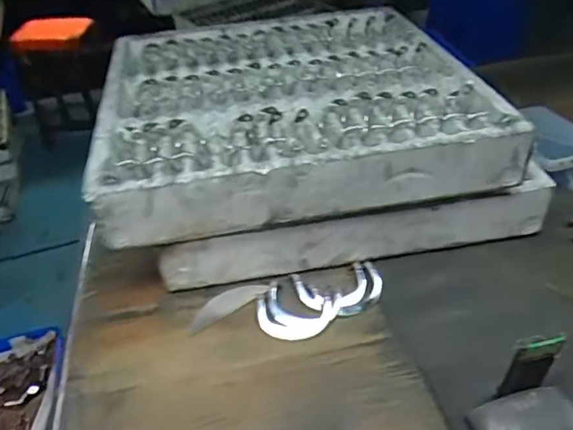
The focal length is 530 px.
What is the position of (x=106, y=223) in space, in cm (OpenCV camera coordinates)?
(-20.6, 1.0, 60.3)

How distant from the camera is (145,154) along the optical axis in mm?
712

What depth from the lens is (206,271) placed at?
698 mm

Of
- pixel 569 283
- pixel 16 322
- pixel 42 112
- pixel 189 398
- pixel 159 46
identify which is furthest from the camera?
pixel 42 112

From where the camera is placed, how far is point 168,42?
978mm

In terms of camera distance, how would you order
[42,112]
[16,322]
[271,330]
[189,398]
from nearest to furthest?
[189,398]
[271,330]
[16,322]
[42,112]

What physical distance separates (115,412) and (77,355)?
0.367ft

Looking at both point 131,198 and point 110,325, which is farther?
point 110,325

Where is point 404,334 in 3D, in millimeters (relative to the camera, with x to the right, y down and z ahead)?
(147, 148, 655)

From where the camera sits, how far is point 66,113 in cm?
260.5

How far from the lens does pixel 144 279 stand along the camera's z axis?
0.73 meters

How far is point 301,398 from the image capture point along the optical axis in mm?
579

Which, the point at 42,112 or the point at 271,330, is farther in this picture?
the point at 42,112

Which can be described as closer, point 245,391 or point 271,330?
point 245,391

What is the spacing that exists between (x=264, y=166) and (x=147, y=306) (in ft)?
0.85

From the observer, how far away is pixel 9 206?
2.15 meters

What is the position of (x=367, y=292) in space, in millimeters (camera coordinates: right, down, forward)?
(110, 105, 713)

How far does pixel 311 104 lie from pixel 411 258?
26.2cm

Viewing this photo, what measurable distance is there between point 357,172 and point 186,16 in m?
1.76

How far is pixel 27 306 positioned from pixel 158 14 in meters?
1.31

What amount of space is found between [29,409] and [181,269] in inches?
36.11

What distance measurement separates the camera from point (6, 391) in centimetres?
132.0

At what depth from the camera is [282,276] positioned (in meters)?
0.72
